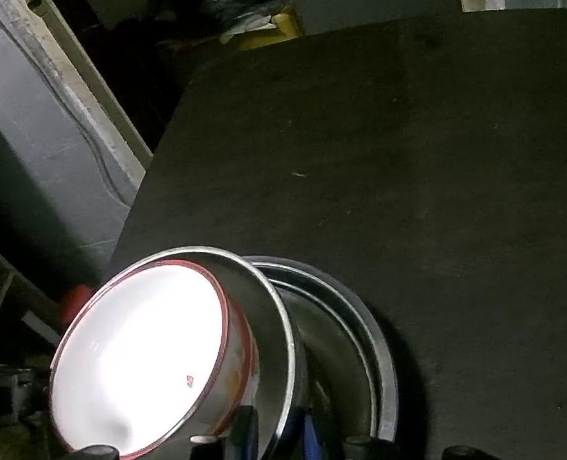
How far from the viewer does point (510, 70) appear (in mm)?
338

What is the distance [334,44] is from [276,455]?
1.337 ft

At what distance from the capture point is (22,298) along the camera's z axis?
1.109 m

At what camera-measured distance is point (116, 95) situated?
35.68 inches

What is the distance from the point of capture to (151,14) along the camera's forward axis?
1594mm

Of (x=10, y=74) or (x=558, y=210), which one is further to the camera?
(x=10, y=74)

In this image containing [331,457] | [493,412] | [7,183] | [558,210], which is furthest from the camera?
[7,183]

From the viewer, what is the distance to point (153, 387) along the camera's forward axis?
162 mm

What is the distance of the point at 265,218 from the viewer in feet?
1.004

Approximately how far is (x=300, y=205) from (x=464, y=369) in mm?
150

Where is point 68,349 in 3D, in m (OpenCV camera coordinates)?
(-0.087, 0.046, 0.174)

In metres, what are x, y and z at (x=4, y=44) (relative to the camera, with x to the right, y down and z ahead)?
(-0.509, -0.368, 0.728)

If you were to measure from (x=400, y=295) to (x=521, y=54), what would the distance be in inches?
10.26

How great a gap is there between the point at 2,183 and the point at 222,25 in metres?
0.931

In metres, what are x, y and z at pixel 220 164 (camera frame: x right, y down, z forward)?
(-0.049, -0.051, 0.365)

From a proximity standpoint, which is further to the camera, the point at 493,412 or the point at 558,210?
the point at 558,210

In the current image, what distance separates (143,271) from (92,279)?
121.1cm

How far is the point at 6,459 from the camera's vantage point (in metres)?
0.974

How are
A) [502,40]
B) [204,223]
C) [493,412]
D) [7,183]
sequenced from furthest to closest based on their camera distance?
[7,183] > [502,40] > [204,223] > [493,412]

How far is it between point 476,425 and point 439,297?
6.9cm

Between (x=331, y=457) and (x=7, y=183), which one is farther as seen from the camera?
(x=7, y=183)

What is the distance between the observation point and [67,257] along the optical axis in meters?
1.212

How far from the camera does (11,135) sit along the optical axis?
894 millimetres
